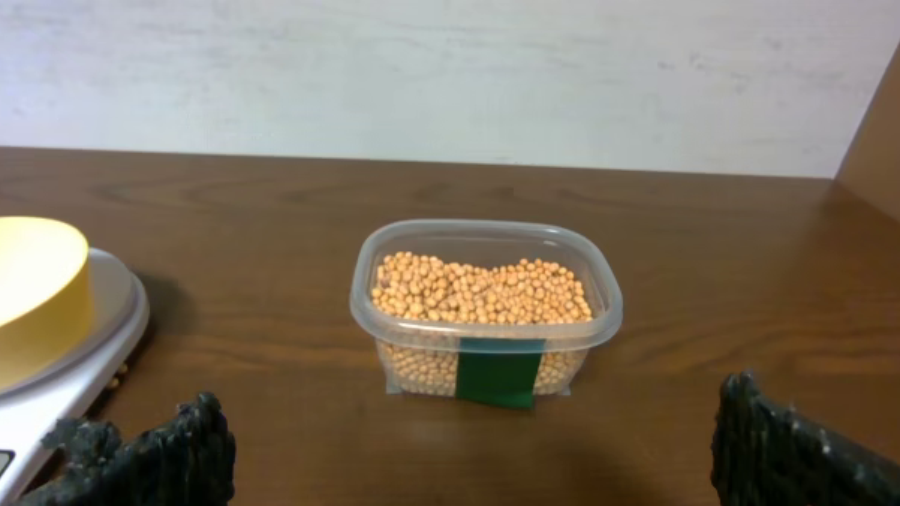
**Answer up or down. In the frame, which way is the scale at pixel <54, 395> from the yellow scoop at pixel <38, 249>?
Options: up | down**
down

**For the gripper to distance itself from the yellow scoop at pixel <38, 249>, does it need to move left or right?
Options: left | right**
right

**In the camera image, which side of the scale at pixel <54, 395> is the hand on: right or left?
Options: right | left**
right

